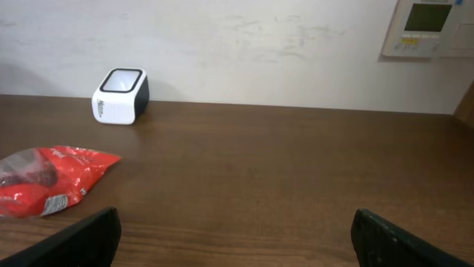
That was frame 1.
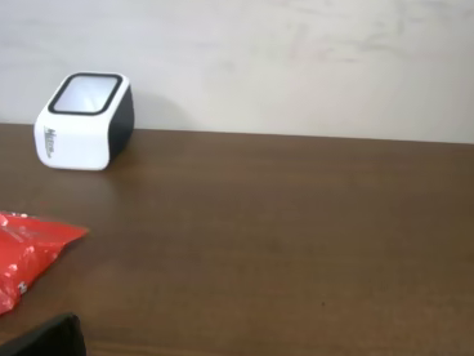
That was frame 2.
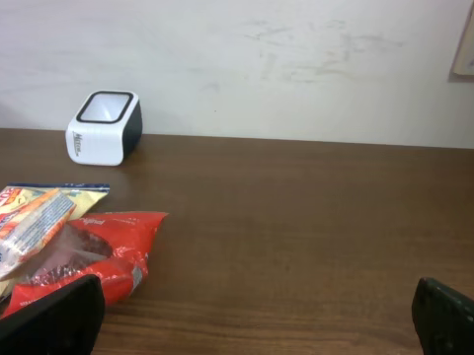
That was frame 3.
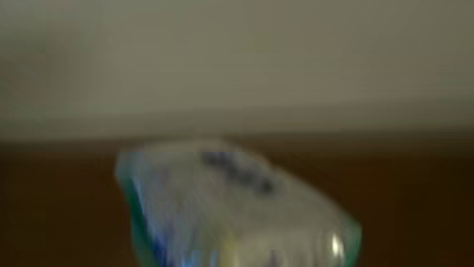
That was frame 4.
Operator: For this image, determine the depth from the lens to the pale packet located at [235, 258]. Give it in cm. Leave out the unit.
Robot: 7.3
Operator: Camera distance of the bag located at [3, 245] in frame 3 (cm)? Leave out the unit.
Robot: 30.9
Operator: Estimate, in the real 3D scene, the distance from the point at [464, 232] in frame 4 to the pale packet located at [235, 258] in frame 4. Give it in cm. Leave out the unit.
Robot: 30.8
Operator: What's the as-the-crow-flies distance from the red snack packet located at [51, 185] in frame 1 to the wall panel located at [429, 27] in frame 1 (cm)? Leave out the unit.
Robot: 78.4
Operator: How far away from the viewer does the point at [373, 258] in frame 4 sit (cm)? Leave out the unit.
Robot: 31.6
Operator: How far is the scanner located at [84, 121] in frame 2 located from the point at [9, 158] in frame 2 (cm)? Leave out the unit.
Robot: 12.7
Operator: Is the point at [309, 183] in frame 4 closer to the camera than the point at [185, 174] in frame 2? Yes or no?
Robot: Yes
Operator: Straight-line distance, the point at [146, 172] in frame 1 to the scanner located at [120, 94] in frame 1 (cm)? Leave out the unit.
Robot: 20.3
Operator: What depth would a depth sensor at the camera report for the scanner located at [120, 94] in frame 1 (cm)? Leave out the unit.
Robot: 49.2
